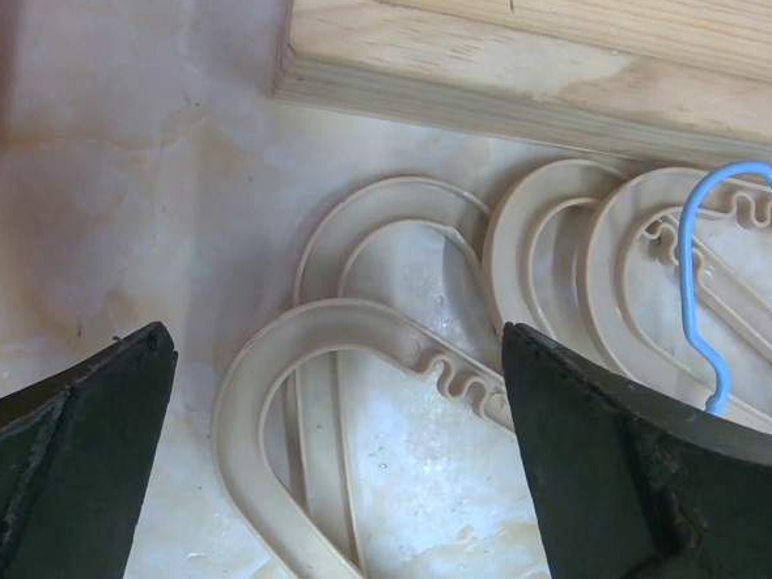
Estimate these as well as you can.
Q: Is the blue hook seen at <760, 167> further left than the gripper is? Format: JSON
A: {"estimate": false}
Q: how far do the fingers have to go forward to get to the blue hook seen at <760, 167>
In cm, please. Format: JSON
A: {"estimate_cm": 5.2}
